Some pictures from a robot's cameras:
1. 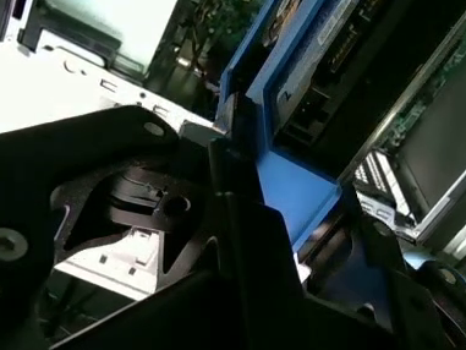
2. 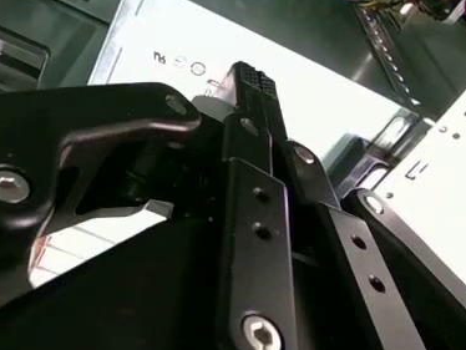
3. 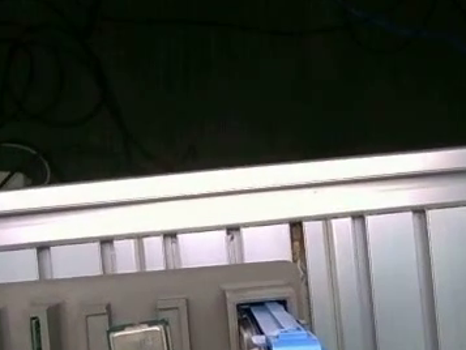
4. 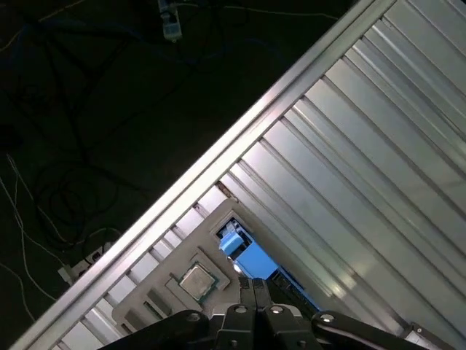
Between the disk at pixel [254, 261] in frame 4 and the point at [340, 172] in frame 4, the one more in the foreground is the disk at pixel [254, 261] in frame 4.
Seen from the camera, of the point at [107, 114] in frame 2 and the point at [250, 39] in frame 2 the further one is the point at [250, 39] in frame 2.
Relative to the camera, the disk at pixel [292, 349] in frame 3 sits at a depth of 173 millimetres.
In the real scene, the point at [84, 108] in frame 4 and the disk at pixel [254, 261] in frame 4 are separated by 1202 millimetres, point to point.
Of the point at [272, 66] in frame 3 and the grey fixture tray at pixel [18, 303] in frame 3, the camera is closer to the grey fixture tray at pixel [18, 303] in frame 3.
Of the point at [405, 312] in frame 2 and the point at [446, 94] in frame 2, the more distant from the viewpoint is the point at [446, 94] in frame 2.
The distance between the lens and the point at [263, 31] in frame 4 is 1234 millimetres.
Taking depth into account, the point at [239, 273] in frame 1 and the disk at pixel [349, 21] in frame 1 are 78 millimetres apart.
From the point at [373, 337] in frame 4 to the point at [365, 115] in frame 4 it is 343 millimetres.
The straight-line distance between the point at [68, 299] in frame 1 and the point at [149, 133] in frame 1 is 1608 millimetres.
